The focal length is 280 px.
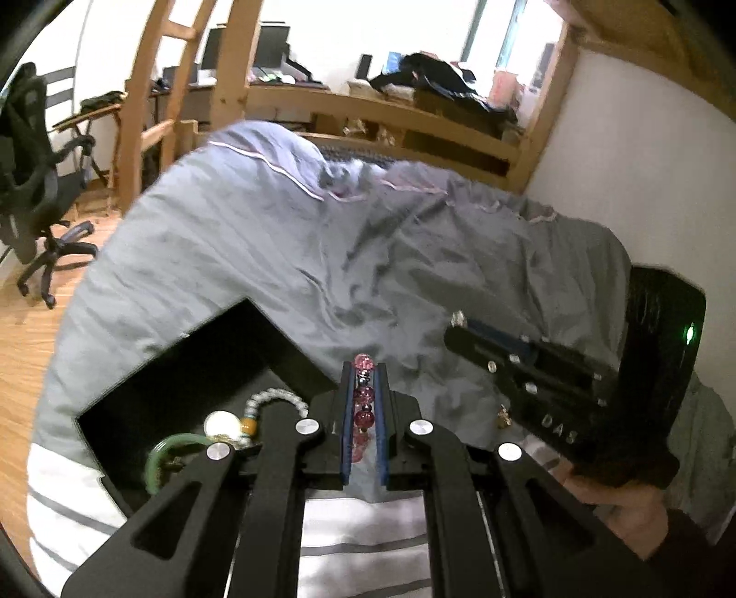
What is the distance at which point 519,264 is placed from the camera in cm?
46.0

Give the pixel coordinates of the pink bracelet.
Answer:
(363, 414)

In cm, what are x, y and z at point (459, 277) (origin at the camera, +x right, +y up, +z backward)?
(13.2, 4.2, -38.7)

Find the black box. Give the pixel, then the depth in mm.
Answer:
(193, 368), 187 mm

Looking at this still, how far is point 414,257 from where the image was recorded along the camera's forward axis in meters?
0.403

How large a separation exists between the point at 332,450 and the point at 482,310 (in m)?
0.333

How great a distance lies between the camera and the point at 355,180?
552 mm

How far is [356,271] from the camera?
1.217 feet

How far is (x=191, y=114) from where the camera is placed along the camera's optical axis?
3.915 ft

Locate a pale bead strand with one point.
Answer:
(273,394)

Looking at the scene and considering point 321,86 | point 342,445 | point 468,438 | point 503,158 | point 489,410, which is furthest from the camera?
point 321,86

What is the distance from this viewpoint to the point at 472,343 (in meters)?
0.166

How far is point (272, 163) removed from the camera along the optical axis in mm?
434

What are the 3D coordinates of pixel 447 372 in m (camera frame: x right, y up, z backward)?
(0.088, -0.071, -0.293)

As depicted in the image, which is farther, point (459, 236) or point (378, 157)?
point (378, 157)

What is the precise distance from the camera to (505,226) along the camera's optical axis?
0.540 metres

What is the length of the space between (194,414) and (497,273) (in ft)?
1.538

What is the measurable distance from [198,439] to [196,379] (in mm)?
49

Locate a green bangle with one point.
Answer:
[158,460]

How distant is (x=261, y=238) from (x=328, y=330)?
0.153m

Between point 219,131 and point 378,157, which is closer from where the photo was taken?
point 219,131

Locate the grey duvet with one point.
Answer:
[368,257]
